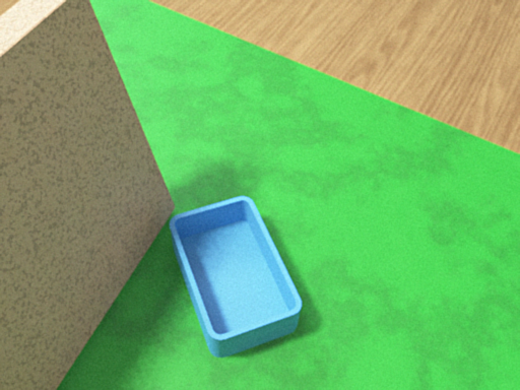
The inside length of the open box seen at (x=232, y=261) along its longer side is 7.0 cm.
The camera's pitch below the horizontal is 52 deg.
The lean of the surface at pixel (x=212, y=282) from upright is 90 deg.
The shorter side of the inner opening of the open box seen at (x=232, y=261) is 4.2 cm.
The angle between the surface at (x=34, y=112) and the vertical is 12 deg.
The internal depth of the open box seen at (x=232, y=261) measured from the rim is 1.9 cm.
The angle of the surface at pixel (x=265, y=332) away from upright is 0 deg.
